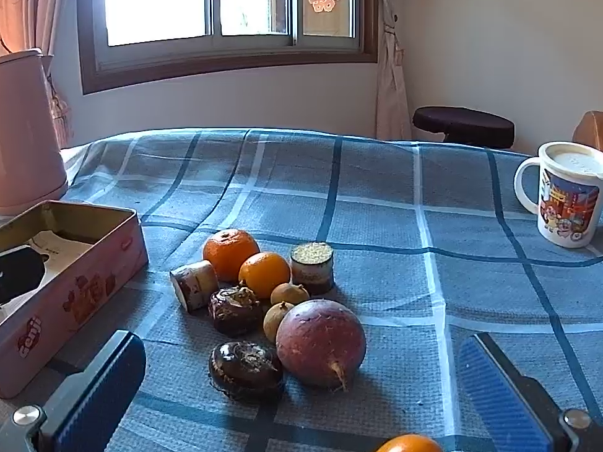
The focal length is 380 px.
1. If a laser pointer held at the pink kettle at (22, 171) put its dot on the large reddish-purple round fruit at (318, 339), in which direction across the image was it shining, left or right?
right
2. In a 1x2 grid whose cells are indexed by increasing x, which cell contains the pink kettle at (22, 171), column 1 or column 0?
column 0
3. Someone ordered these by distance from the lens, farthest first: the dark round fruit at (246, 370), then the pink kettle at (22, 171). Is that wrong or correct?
wrong
